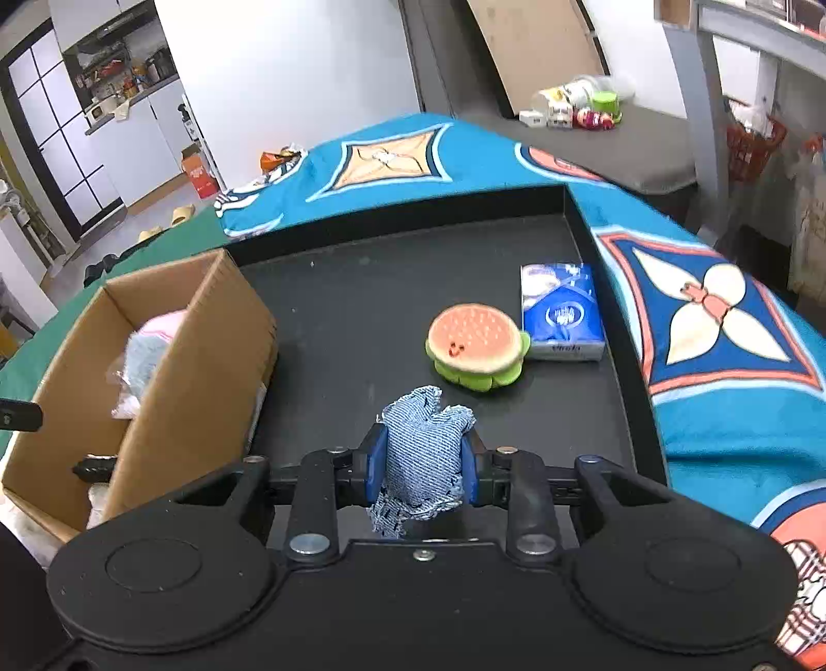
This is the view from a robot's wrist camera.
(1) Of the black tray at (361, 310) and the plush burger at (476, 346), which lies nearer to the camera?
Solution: The plush burger
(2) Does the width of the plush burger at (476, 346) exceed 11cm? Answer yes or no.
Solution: No
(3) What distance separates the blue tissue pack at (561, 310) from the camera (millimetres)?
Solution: 234mm
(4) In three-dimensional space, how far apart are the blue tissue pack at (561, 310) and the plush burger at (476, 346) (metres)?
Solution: 0.063m
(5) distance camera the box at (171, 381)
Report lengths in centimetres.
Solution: 16.5cm
